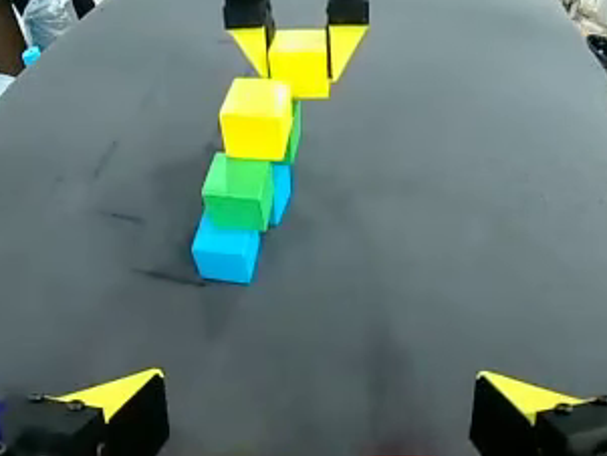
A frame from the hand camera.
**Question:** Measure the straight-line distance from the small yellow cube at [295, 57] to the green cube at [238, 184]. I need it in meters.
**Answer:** 0.073 meters

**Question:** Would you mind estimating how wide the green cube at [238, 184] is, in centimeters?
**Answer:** 3.4 centimeters

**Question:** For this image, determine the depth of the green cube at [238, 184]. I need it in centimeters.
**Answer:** 20.7 centimeters

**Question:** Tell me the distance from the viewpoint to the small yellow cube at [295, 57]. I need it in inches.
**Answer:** 8.3 inches

